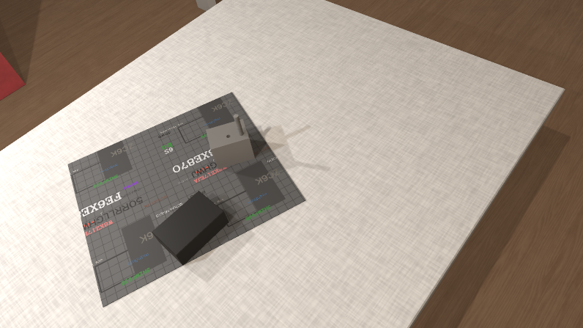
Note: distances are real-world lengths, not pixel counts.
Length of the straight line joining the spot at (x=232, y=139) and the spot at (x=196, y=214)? 133mm
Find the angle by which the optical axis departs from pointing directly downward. 38°
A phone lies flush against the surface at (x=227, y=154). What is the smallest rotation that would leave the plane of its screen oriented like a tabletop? 90°
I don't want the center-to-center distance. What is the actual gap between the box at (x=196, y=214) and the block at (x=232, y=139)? 65mm
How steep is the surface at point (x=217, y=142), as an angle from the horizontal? 1°
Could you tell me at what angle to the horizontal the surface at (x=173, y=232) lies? 0°
